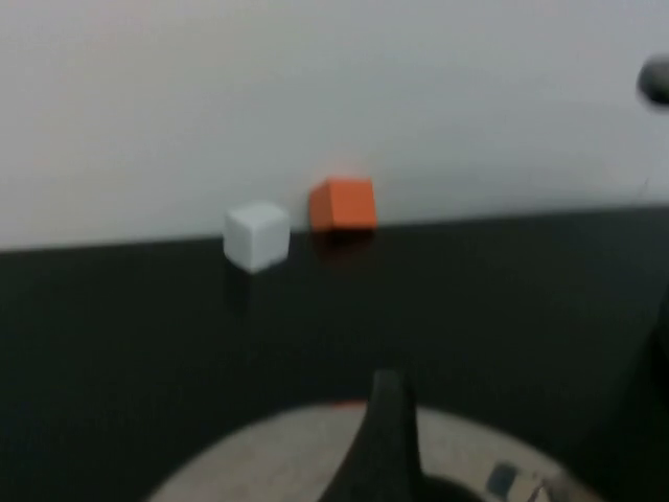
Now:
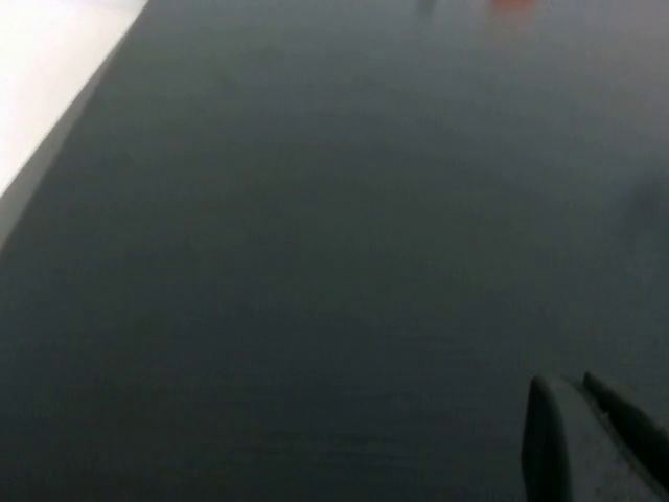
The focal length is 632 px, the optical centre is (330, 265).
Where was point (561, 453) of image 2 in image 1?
on the gripper
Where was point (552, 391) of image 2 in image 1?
on the gripper
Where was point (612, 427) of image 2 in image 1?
on the gripper
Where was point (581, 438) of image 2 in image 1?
on the gripper
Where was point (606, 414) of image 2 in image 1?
on the gripper
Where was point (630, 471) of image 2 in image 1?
on the gripper
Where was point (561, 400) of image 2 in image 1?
on the gripper
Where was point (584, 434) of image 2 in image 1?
on the gripper
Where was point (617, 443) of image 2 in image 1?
on the gripper
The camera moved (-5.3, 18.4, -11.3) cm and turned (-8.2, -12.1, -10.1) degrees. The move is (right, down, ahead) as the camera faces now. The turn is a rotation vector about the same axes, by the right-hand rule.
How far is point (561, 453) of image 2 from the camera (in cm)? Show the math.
Match in image 1: it moves with the camera, so can't triangulate
Depth ~ 8.4 cm
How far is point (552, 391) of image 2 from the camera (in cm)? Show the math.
Match in image 1: it moves with the camera, so can't triangulate
Depth ~ 10.4 cm
